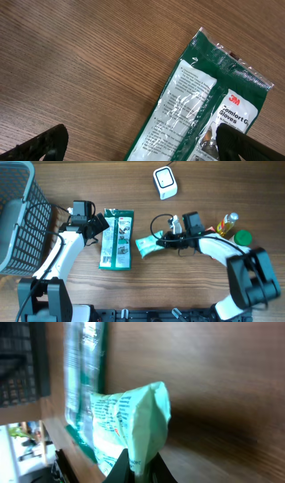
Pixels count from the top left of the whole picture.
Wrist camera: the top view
the pack near (209, 111) from gripper fingertips (centimetres): 12
